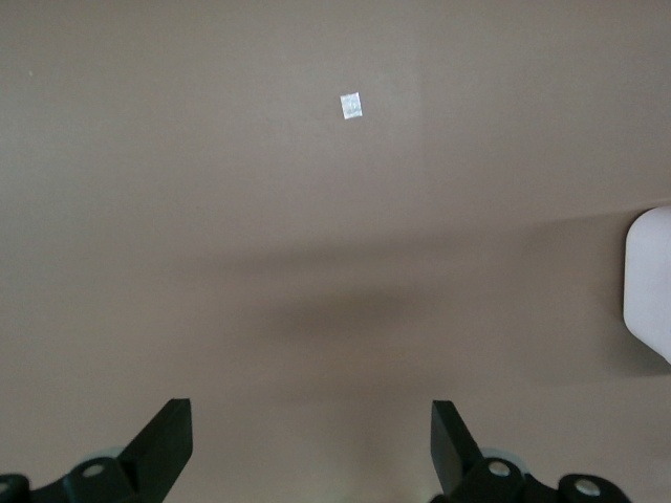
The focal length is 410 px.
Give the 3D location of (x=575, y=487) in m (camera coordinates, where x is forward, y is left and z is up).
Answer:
(0.096, -0.056, -0.055)

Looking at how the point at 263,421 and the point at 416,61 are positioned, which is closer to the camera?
the point at 416,61

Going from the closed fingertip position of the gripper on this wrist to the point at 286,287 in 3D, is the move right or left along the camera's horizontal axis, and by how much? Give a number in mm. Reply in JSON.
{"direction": "left", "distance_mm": 64}

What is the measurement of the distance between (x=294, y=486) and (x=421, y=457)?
0.711 feet

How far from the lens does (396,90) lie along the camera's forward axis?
0.518m

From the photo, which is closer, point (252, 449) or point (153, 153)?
point (153, 153)

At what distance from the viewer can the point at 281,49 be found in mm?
509

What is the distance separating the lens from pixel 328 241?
0.568 meters

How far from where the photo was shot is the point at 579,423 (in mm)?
626

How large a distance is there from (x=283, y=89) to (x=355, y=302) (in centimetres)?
30.4

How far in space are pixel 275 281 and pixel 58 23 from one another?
426 millimetres

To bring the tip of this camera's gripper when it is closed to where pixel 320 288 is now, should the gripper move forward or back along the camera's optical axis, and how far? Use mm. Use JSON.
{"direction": "forward", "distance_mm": 420}

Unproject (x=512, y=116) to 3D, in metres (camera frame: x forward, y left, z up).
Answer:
(0.527, -0.226, 0.182)

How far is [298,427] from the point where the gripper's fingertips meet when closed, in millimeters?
521

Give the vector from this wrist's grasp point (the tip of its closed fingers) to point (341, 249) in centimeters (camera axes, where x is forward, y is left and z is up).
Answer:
(40.6, -1.4, 7.1)

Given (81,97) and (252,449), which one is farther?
(252,449)

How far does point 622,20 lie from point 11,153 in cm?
81.1

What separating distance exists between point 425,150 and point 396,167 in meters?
0.043

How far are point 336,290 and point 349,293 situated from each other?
0.020m

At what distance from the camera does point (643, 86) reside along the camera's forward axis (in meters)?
0.517

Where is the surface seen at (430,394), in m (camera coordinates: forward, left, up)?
(0.621, -0.140, -0.212)

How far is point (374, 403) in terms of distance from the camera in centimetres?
62.7

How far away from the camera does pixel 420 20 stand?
499 mm

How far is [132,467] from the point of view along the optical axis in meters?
0.118

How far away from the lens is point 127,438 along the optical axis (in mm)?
648
